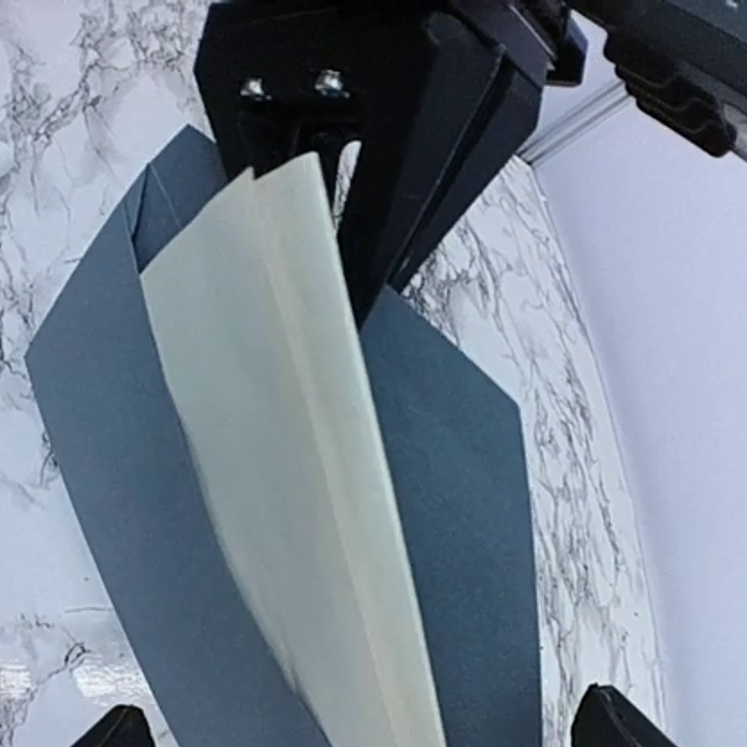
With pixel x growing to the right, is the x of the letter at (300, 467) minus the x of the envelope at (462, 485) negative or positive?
Negative
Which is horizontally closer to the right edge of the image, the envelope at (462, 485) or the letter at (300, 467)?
The envelope
